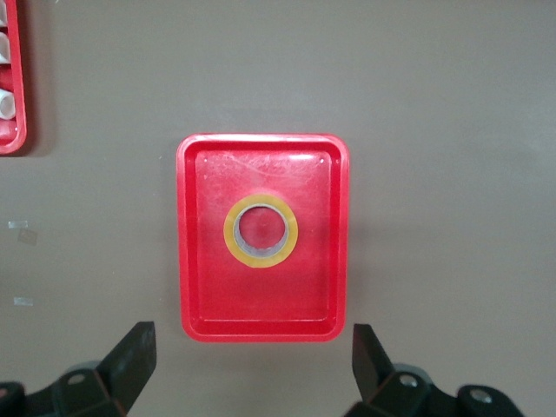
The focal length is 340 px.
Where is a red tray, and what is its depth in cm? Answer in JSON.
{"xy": [259, 282], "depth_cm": 56.1}
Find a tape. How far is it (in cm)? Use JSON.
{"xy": [254, 256], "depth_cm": 50.5}
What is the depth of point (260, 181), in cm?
54.2
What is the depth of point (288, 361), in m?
0.576
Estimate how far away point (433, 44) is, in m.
0.523
